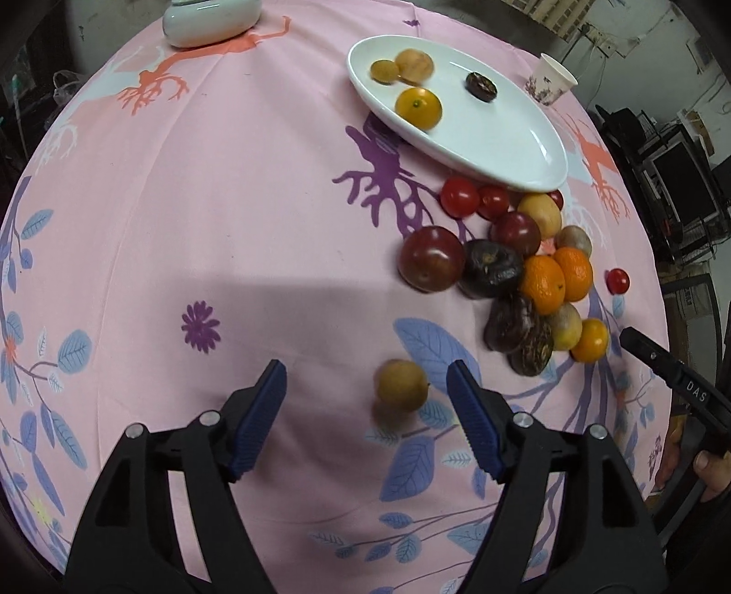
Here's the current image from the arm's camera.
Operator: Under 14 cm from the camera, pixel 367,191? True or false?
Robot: False
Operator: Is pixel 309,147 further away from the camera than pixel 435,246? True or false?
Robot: True
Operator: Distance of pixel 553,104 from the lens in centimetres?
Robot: 34.1
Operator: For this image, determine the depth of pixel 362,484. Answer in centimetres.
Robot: 13.4
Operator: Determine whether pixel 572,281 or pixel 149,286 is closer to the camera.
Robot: pixel 149,286
